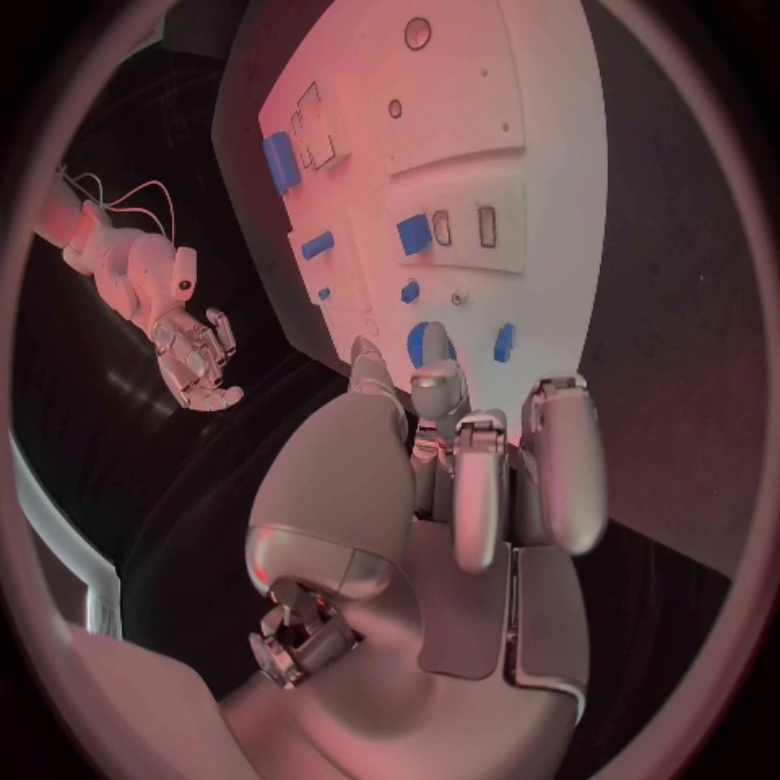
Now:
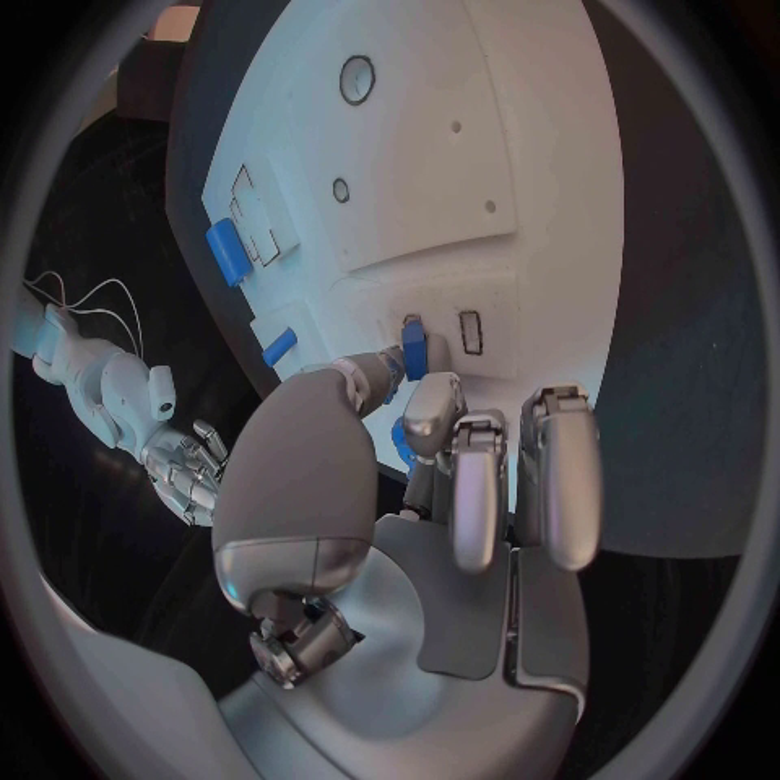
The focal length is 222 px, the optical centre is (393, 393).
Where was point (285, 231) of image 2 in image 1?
[340, 140]
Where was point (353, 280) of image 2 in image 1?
[393, 184]
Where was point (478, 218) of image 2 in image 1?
[496, 135]
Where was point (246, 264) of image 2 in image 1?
[295, 173]
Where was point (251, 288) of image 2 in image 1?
[294, 199]
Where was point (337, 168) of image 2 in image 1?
[394, 91]
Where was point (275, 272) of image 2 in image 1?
[323, 180]
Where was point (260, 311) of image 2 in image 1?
[301, 218]
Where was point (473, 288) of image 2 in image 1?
[490, 188]
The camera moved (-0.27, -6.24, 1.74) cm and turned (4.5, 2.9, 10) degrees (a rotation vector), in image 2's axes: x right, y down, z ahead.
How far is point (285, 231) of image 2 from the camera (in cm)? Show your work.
In image 1: (340, 140)
Lens distortion: too large to triangulate
Estimated depth ≈ 14.3 cm
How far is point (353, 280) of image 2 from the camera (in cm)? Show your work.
In image 1: (393, 184)
Lens distortion: too large to triangulate
Estimated depth ≈ 15.0 cm
